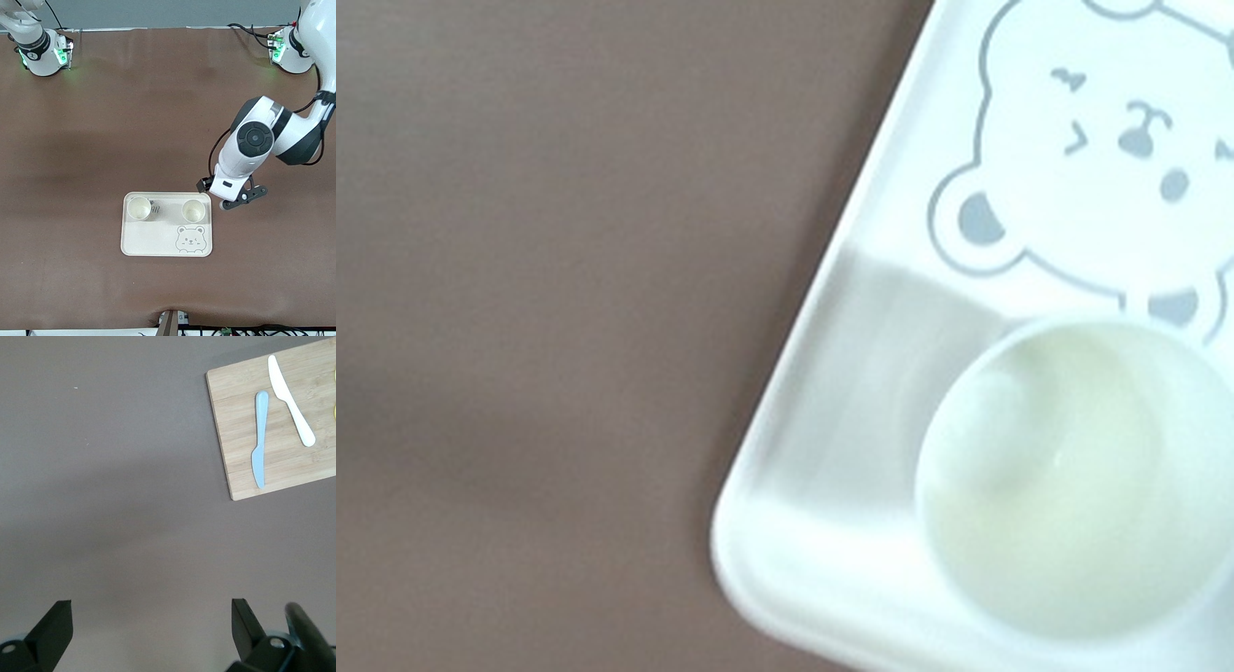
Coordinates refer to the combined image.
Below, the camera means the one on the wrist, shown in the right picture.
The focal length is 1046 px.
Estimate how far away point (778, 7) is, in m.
0.281
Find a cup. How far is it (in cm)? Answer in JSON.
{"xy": [1087, 474], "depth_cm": 30.5}
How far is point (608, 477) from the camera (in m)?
0.307
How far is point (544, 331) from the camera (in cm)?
29.7
